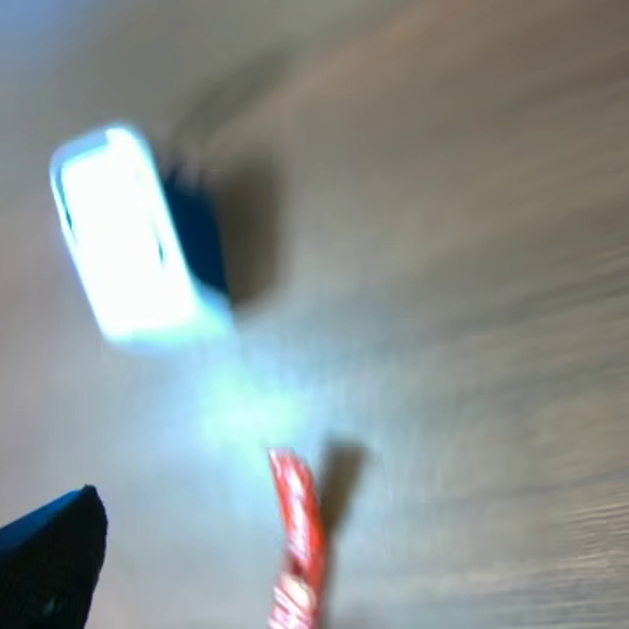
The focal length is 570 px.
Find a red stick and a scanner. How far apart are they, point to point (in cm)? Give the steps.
Red stick: at (297, 532), depth ≈ 36.6 cm
Scanner: at (130, 236), depth ≈ 36.8 cm
Gap across the image ≈ 22.0 cm
Depth gap = 36.8 − 36.6 = 0.2 cm
Distance = √(gap across the image² + depth gap²) = √(22.0² + 0.2²) = 22.0 cm
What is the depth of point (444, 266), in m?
0.359
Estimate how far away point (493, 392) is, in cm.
34.0
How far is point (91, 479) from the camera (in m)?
0.456
